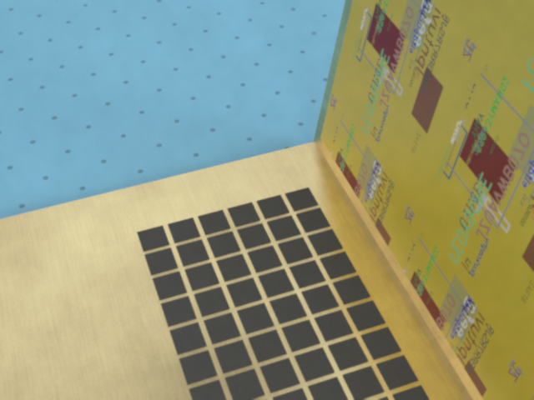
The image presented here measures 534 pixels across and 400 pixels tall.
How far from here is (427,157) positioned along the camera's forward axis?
0.402 m

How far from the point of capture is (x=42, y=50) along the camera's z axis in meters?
0.630

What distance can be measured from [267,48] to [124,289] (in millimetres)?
264

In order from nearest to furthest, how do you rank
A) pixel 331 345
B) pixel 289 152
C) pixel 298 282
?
pixel 331 345 → pixel 298 282 → pixel 289 152

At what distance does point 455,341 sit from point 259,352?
10.1cm

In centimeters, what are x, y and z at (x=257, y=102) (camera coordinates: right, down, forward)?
(-0.7, -7.2, 58.2)

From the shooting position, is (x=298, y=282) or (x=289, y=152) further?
(x=289, y=152)

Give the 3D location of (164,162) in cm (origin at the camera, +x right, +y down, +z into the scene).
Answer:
(-6.9, -2.6, 53.6)

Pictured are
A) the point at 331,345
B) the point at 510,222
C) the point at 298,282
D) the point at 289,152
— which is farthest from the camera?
the point at 289,152

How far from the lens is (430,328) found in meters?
0.423

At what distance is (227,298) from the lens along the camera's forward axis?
0.439m

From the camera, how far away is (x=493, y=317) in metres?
0.368

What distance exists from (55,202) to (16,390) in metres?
0.146

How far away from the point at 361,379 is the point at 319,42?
1.050 ft

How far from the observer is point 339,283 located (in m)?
0.445

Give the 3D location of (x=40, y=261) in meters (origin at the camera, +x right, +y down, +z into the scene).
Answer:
(-0.132, 0.036, 0.460)

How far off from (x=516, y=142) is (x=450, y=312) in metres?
0.106

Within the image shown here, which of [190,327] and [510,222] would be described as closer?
[510,222]

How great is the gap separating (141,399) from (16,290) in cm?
10.5

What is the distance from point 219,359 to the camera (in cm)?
41.0

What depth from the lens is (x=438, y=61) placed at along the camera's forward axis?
38.1cm

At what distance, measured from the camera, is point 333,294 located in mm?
440
